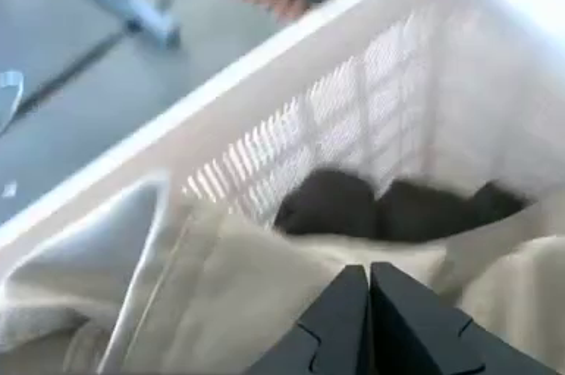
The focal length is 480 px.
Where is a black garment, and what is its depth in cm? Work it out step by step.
Position in the image: (329, 208)
Edges: (281, 200), (374, 204)
Span in the image = sqrt((374 - 281)^2 + (204 - 200)^2) = 93 px
True span: about 3.9 cm
Depth = focal length * true span / span in the image = 480 * 3.9 / 93 = 20.1 cm
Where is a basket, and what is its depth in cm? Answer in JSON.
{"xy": [420, 84], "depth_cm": 22.7}
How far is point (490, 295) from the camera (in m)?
0.141
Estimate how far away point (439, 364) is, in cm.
6.2
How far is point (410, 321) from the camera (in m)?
0.075
